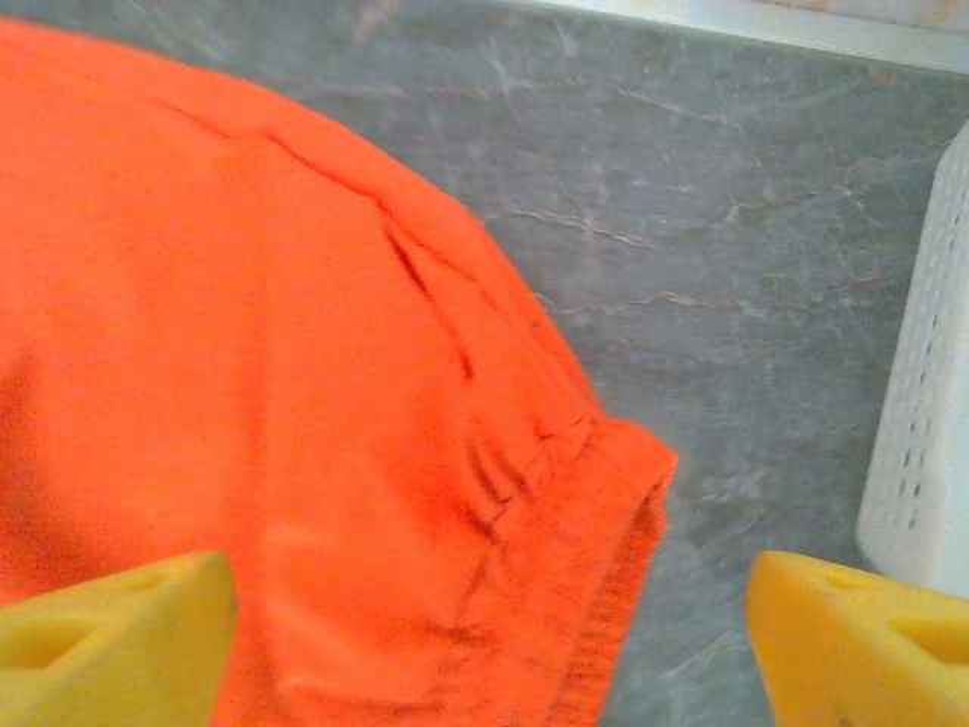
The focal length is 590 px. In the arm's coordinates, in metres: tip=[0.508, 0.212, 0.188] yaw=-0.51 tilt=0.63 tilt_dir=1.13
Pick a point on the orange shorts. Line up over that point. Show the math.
Orange shorts: at (303, 379)
Spot straight below the gripper: (508, 515)
Gap right in the image ≈ -0.080 m
Gap up in the image ≈ 0.051 m
Image right, in the arm's axes = (cos(yaw), sin(yaw)) = (cos(-0.51), sin(-0.51)) = (0.873, -0.488)
Image up, in the arm's axes = (-sin(yaw), cos(yaw)) = (0.488, 0.873)
Move = gap right · image right + gap up · image up = -0.080 · (0.873, -0.488) + 0.051 · (0.488, 0.873) = (-0.045, 0.084) m
Target = tip + move = (0.508, 0.212) + (-0.045, 0.084) = (0.463, 0.296) m
Distance to move = √((-0.045)² + 0.084²) = 0.095 m
Lined up before moving (within 0.02 m)? 0.095 ≥ 0.02, so no
